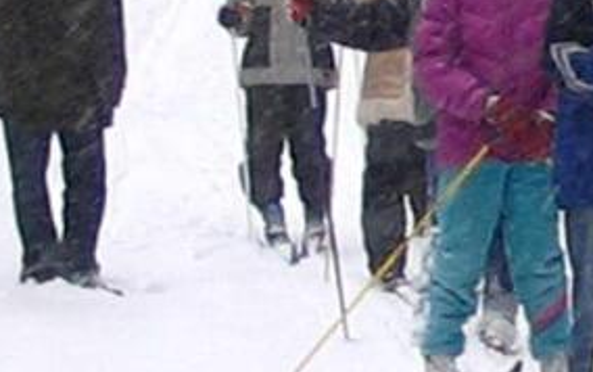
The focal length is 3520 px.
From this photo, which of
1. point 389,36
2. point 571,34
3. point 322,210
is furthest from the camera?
point 322,210

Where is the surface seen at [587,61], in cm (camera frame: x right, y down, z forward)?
(89, -38, 1078)

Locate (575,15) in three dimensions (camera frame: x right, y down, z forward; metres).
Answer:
(0.86, -0.53, 10.91)

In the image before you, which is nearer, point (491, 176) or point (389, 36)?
point (491, 176)

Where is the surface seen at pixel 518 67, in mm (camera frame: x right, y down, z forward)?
(795, -422, 12605)

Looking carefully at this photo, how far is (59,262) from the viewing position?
1737 centimetres

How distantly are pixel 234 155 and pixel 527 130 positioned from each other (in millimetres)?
13856

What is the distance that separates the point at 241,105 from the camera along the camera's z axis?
24510mm

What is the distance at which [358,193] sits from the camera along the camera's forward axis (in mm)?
24504

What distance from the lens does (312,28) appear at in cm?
1611

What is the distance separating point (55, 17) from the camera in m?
17.3

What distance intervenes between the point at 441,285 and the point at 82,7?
4.73 metres

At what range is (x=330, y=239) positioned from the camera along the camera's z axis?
16869 millimetres

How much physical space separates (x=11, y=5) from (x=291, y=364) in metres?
3.21

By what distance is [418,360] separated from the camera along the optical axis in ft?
48.0

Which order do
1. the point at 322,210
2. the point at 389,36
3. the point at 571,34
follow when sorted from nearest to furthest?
the point at 571,34
the point at 389,36
the point at 322,210

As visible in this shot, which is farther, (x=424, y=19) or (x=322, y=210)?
(x=322, y=210)

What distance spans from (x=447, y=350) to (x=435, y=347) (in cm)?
5

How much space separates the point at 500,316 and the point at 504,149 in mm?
2482

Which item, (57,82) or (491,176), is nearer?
(491,176)

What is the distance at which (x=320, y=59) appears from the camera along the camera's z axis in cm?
1929

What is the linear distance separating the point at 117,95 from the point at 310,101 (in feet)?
5.96

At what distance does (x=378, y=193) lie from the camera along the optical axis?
17.2 m
